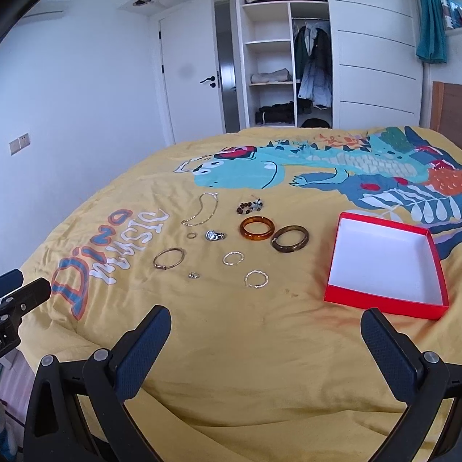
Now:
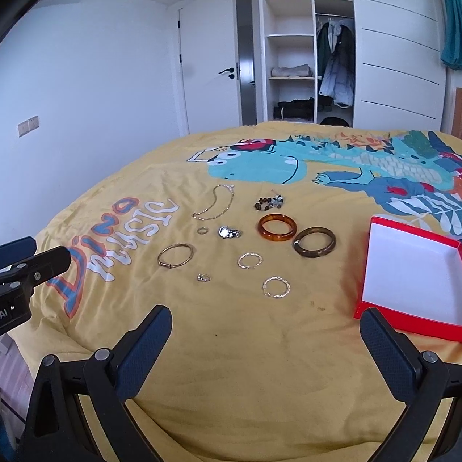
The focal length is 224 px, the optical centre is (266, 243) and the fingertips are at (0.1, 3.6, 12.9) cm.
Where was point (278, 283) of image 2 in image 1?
[258, 275]
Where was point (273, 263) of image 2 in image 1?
[253, 259]
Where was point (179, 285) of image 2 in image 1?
[173, 283]
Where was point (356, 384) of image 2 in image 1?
[327, 357]
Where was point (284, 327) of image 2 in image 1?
[263, 311]
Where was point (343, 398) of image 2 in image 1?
[317, 369]
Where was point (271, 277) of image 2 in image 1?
[251, 271]
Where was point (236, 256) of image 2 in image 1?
[221, 255]
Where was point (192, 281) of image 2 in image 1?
[184, 278]
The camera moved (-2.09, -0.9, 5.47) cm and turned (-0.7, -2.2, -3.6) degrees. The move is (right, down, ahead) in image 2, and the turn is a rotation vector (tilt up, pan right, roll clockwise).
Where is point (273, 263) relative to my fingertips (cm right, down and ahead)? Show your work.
In image 1: (253, 259)
Lens distortion: small
With the camera's turn undone = (253, 259) rotated by (0.7, 2.2, 3.6) degrees = (261, 256)
Disparity in x = 261 - 273 = -12 px
Pixels from centre = 261 - 266 = -5 px
Depth = (focal length * move right - pixels from centre * move ahead) / disparity = (224 * (-2.09) - (-5) * 5.47) / (-12) = (-468.16 - (-27.35)) / (-12) = -440.81 / (-12) = 36.7 cm
Right of the camera = (x - centre x) * depth / focal length = (273 - 266) * 36.7 / 224 = 1.1 cm
Down from the camera = (y - centre y) * depth / focal length = (263 - 243) * 36.7 / 224 = 3.3 cm
Offset = (right, down, depth) - fingertips = (1.1, 3.3, 36.7) - (0.1, 3.6, 12.9) = (1.0, -0.3, 23.8) cm
Between the fingers? no
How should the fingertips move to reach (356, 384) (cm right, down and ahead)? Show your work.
In image 1: (327, 357)
Lens distortion: too large to triangulate
Depth ≈ 19.8 cm
Right of the camera ≈ 10.0 cm
Down from the camera ≈ 15.7 cm
Offset = (right, down, depth) - fingertips = (10.0, 15.7, 19.8) - (0.1, 3.6, 12.9) = (9.9, 12.1, 6.9) cm
Between the fingers? no
